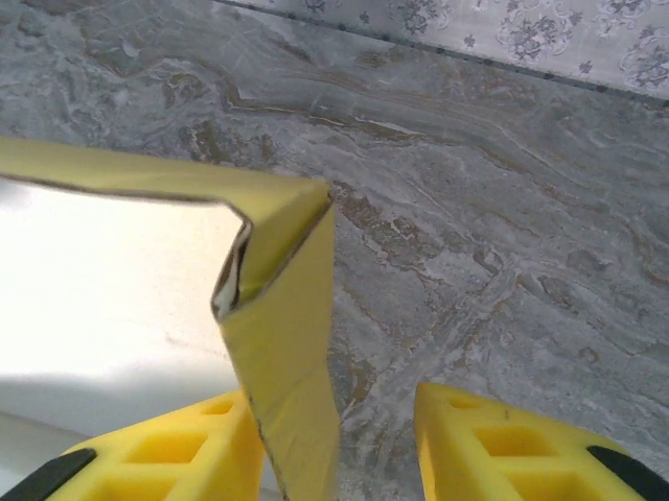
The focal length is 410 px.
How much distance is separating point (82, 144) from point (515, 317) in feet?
1.48

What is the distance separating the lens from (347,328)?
334mm

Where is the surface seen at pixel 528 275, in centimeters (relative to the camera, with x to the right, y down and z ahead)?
(16.1, 2.0, 34.1)

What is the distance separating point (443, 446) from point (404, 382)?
0.26 metres

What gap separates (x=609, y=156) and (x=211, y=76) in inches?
16.20

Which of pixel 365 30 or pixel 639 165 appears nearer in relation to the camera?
pixel 639 165

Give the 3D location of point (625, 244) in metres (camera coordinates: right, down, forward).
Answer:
(0.247, -0.005, 0.345)

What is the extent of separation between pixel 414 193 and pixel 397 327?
0.411 ft

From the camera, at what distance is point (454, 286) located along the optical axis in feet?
1.12

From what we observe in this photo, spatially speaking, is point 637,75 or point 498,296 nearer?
point 498,296

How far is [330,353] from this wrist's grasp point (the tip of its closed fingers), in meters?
0.24

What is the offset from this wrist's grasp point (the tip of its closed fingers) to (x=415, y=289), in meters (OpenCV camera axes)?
(0.066, -0.003, 0.249)

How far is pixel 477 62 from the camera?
43.0cm

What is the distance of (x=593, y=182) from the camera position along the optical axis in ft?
1.21

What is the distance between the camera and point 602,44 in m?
0.38

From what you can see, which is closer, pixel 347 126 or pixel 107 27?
pixel 347 126

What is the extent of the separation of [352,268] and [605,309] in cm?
20.7

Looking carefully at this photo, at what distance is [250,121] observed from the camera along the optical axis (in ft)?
1.38

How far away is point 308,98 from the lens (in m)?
0.42

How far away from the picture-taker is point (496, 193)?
371 mm

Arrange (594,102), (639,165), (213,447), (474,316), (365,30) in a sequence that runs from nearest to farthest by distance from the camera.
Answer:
1. (213,447)
2. (474,316)
3. (639,165)
4. (594,102)
5. (365,30)

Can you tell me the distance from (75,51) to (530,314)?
0.56 metres

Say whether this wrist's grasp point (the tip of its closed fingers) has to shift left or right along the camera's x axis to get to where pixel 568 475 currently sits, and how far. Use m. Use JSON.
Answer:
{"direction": "right", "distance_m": 0.032}

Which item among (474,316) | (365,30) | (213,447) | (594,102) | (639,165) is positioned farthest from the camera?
(365,30)

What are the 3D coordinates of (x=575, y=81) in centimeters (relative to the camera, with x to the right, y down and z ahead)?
(24.5, -17.3, 41.3)

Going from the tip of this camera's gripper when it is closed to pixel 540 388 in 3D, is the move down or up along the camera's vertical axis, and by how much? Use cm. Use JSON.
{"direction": "down", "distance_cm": 6.9}

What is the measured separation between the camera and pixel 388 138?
15.78 inches
